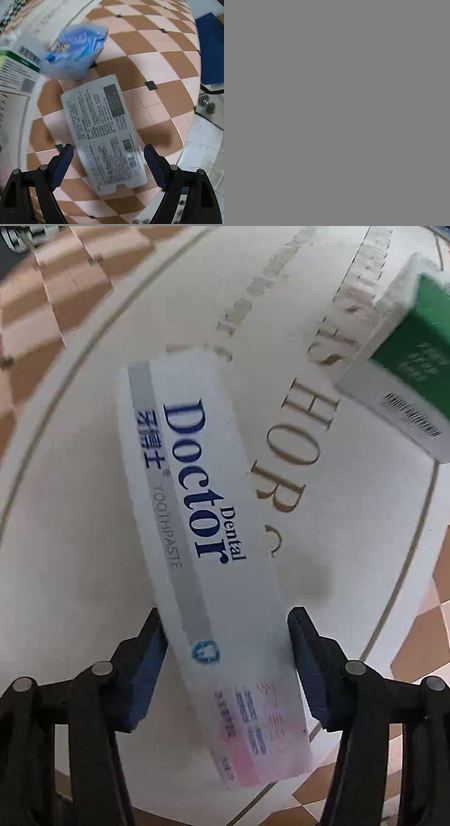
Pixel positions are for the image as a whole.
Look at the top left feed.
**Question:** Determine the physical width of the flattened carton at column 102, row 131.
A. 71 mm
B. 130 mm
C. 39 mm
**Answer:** A

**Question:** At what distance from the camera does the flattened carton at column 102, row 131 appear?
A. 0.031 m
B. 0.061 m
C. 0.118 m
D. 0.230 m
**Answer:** C

